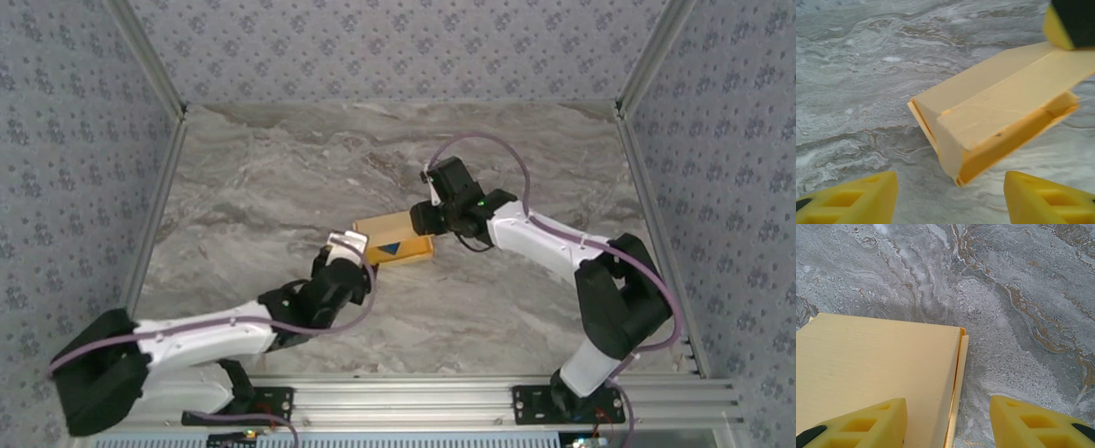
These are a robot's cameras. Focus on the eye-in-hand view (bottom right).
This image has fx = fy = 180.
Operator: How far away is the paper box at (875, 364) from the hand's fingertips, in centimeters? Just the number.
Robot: 6.5
